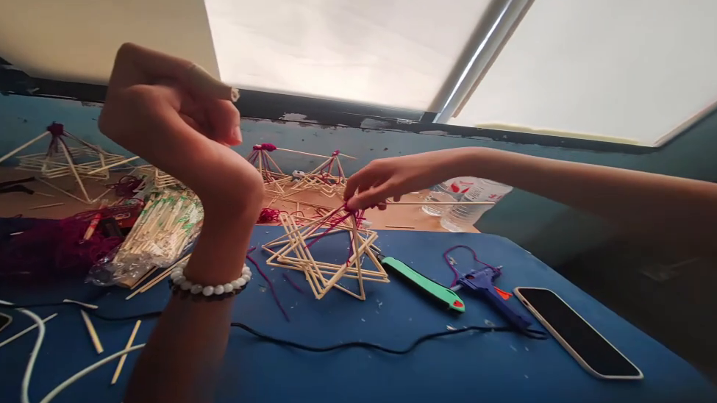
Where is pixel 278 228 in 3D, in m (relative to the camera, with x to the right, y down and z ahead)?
(-0.164, 0.075, 0.457)

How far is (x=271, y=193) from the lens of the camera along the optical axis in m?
0.555

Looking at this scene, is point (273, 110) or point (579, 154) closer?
point (273, 110)

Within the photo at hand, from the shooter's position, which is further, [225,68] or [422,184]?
[225,68]

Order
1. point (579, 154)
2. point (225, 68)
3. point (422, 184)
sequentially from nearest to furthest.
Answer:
point (422, 184) → point (225, 68) → point (579, 154)

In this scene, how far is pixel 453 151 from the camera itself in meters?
0.261

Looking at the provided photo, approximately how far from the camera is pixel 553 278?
576 millimetres

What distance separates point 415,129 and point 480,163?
524mm

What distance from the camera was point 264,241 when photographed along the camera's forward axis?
41.7cm

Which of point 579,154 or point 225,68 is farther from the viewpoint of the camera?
point 579,154

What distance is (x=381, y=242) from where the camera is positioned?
521 mm

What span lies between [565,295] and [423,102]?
0.625 meters

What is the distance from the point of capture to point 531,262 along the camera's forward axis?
0.611m

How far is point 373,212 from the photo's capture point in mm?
632

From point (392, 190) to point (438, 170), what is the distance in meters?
0.053

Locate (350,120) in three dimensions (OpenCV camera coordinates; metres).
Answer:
(-0.026, -0.290, 0.630)

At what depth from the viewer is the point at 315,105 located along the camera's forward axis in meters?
0.571

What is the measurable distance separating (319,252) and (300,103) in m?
0.498

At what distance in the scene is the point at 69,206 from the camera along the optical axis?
0.367 m

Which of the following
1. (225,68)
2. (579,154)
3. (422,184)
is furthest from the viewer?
(579,154)

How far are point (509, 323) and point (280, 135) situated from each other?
0.675m

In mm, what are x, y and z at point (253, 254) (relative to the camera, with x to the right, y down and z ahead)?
(-185, 124, 387)

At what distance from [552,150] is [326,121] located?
2.901 feet
